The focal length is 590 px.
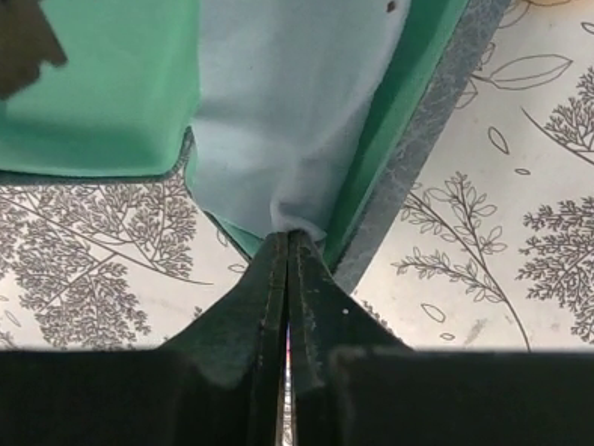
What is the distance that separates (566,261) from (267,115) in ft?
0.318

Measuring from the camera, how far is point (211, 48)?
15.0cm

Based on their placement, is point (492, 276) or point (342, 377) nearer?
point (342, 377)

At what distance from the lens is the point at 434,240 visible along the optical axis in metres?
0.183

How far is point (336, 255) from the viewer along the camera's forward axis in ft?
0.502

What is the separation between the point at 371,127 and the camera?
149 millimetres

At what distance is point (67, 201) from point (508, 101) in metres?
0.159

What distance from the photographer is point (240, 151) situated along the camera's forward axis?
0.153 metres

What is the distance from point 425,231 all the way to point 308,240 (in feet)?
0.186

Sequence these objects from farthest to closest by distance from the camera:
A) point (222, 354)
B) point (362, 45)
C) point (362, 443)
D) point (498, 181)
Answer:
point (498, 181) → point (362, 45) → point (222, 354) → point (362, 443)

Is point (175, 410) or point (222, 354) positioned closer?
point (175, 410)

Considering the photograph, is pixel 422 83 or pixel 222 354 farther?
pixel 422 83

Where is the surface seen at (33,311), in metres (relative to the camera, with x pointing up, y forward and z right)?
(-0.036, 0.247, -0.109)

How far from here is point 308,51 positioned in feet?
0.474

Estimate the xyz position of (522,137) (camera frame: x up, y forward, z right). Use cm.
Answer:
(2.4, 16.4, 6.3)

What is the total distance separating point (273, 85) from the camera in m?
0.149

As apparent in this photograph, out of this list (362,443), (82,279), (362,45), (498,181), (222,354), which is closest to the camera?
(362,443)

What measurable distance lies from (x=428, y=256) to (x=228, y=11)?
3.75 inches

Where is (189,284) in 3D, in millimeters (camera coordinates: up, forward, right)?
(-22, 217, -39)

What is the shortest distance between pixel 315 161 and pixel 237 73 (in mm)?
31

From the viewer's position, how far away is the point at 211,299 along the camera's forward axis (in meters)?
0.216

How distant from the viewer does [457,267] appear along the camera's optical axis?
18.4 centimetres

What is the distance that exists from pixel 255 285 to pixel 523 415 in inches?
3.06
